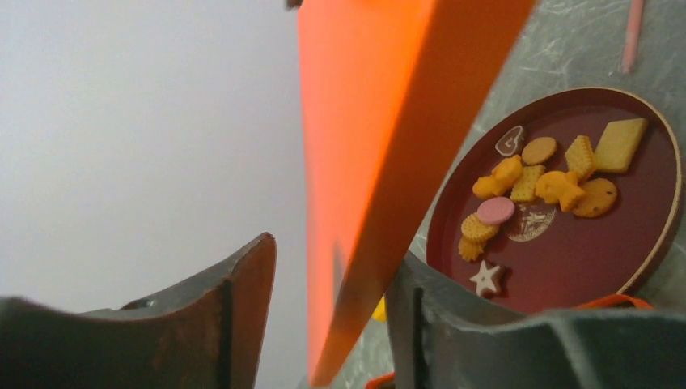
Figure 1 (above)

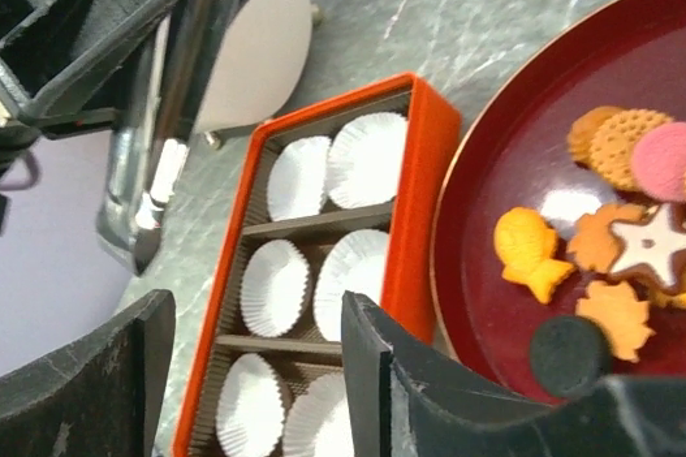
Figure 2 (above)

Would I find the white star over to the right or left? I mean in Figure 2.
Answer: Right
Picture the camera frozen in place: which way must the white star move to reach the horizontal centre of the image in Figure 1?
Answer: Left
